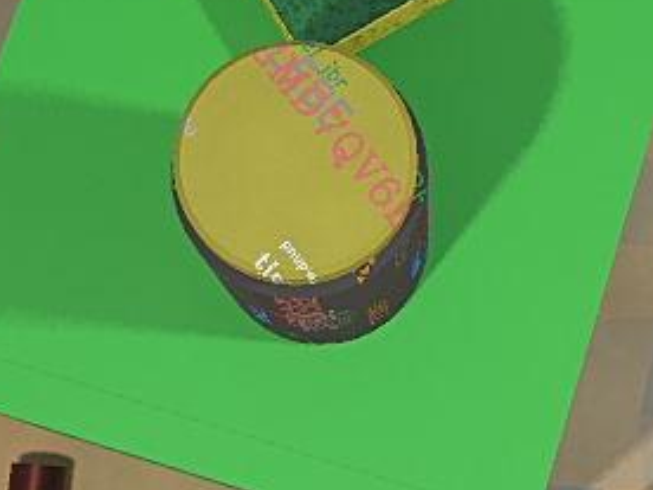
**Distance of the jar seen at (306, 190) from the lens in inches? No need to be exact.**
21

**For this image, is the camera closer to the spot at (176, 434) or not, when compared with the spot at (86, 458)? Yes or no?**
yes

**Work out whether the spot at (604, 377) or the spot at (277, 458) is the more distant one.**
spot at (604, 377)

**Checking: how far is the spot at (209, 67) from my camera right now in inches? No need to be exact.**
27

